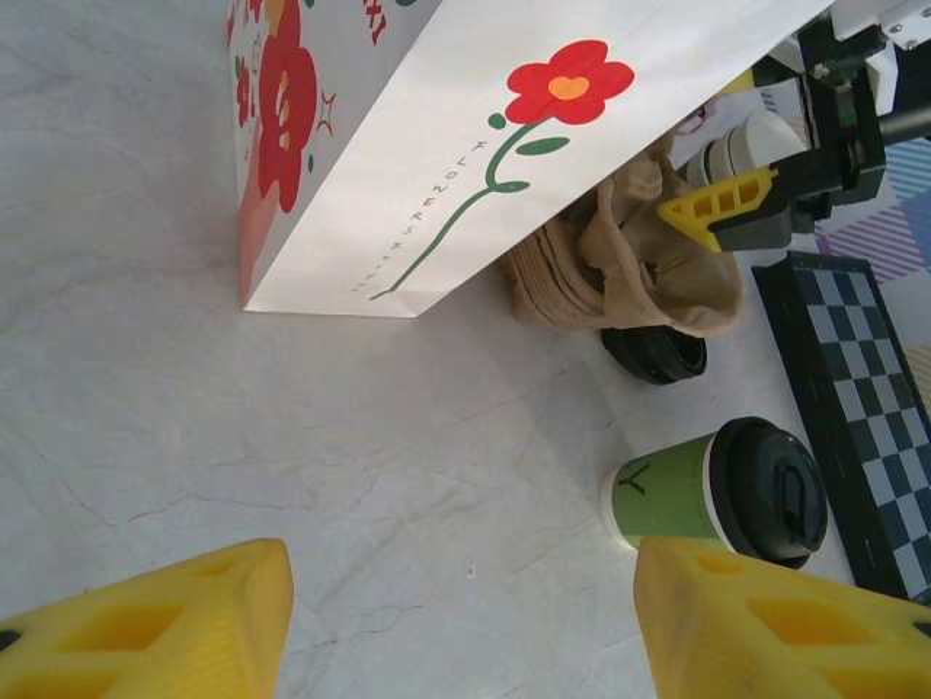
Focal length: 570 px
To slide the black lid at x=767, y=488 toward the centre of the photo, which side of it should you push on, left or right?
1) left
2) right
2)
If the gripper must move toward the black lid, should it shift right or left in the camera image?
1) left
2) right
2)
